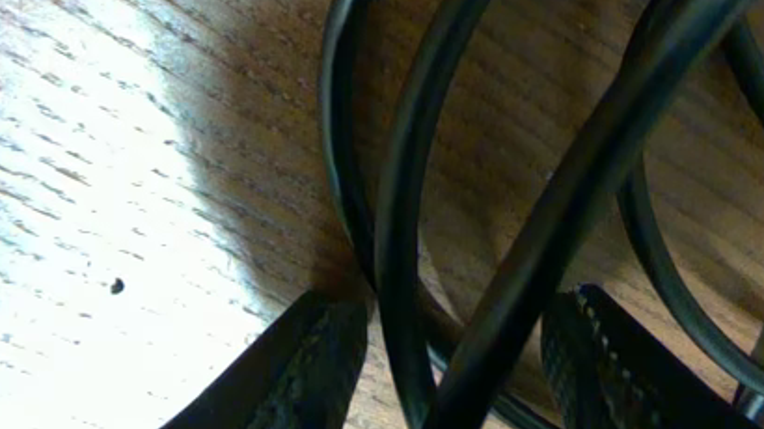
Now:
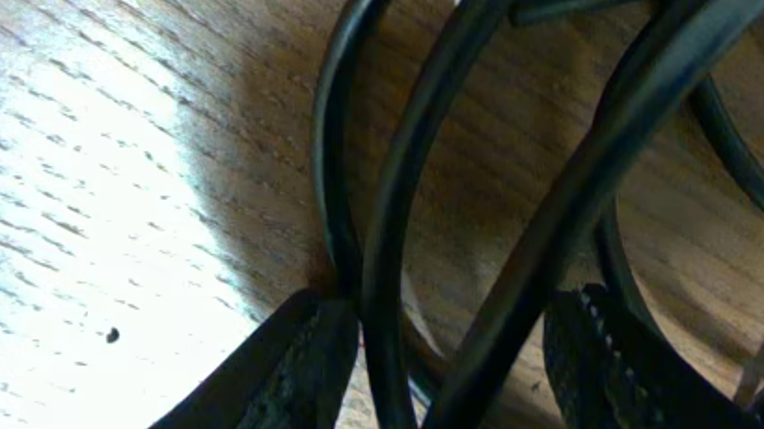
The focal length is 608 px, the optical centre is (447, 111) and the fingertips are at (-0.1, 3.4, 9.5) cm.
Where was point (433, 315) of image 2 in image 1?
[450, 267]
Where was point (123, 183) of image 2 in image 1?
[125, 127]
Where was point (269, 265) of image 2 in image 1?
[278, 214]
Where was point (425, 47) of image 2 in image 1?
out of view
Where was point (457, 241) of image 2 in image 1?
[476, 190]
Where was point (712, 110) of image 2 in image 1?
[746, 56]
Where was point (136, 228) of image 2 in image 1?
[140, 175]
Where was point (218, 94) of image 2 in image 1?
[223, 30]
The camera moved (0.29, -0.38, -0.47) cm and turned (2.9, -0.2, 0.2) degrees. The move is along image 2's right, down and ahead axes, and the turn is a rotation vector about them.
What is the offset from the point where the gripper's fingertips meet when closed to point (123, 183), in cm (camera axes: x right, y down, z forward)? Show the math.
Same point in image 1: (125, 127)
Lens distortion: small
With the camera's turn undone = (125, 127) rotated by (-2.9, 0.2, -0.2) degrees = (127, 159)
Disparity in y = 159 - 183 = -24 px
Pixels from centre = 159 - 111 = 48 px
Depth = (focal length * move down - pixels from centre * move ahead) / disparity = (608 * (-0.38) - 48 * (-0.47)) / (-24) = (-231.04 - (-22.56)) / (-24) = -208.48 / (-24) = 8.7 cm
Right of the camera = (x - centre x) * depth / focal length = (123 - 447) * 8.7 / 608 = -4.6 cm
Down from the camera = (y - centre y) * depth / focal length = (183 - 111) * 8.7 / 608 = 1.0 cm
From the fingertips = (right, down, depth) - fingertips = (-4.6, 1.0, 8.7) - (-0.1, 3.4, 9.5) = (-4.5, -2.4, -0.8) cm
Between the fingers? no
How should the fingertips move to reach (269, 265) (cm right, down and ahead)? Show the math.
Same point in image 1: (278, 214)
Lens distortion: small
With the camera's turn undone = (278, 214) rotated by (-2.9, 0.2, -0.2) degrees = (279, 246)
Disparity in y = 246 - 265 = -19 px
Pixels from centre = 246 - 111 = 135 px
Depth = (focal length * move down - pixels from centre * move ahead) / disparity = (608 * (-0.38) - 135 * (-0.47)) / (-19) = (-231.04 - (-63.45)) / (-19) = -167.59 / (-19) = 8.8 cm
Right of the camera = (x - centre x) * depth / focal length = (269 - 447) * 8.8 / 608 = -2.6 cm
Down from the camera = (y - centre y) * depth / focal length = (265 - 111) * 8.8 / 608 = 2.2 cm
From the fingertips = (right, down, depth) - fingertips = (-2.6, 2.2, 8.8) - (-0.1, 3.4, 9.5) = (-2.5, -1.2, -0.7) cm
Between the fingers? maybe
